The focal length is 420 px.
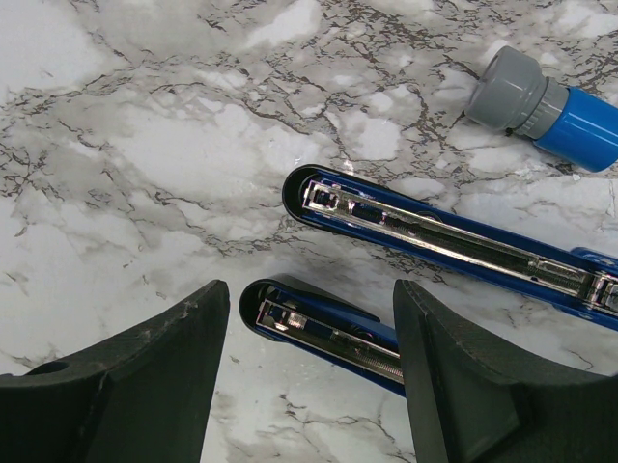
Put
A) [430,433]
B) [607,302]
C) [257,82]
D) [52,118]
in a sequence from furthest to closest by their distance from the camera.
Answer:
[52,118], [257,82], [607,302], [430,433]

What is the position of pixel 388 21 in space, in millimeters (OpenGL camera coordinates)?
(39, 102, -201)

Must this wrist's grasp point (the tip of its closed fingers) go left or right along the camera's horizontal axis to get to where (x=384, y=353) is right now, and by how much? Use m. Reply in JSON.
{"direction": "right", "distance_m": 0.033}

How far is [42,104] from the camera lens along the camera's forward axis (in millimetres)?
238

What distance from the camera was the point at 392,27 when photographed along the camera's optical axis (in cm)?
20.1

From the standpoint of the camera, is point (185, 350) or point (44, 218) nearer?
point (185, 350)

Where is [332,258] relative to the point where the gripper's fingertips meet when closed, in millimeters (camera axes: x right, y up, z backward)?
(11, 6, -67)

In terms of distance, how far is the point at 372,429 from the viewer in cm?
22.0

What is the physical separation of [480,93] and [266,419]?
0.196 meters

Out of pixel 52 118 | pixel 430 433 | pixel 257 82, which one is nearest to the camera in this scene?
pixel 430 433

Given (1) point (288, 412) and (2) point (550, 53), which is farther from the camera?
(1) point (288, 412)

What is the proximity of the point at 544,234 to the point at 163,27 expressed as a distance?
0.220 metres

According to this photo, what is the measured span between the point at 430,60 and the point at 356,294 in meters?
0.121

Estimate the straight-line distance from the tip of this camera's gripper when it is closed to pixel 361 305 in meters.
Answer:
0.073

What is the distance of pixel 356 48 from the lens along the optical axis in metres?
0.205

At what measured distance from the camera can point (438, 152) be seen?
202 mm

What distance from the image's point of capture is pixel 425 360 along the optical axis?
0.101 m

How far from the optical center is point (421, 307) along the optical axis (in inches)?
4.38

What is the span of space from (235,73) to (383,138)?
8.3cm

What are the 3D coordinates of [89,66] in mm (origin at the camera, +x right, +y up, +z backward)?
(-118, 89, -231)

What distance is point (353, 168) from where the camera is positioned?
210 millimetres

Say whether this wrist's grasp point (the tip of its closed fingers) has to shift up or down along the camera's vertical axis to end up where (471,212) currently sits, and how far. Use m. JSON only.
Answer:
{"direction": "up", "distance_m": 0.030}

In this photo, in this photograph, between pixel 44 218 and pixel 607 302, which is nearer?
pixel 607 302

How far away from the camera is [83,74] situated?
23.2cm

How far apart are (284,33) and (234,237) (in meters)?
0.107

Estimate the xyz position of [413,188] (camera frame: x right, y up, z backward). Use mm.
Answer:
(52, 21, -205)

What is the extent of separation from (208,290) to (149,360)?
49 millimetres
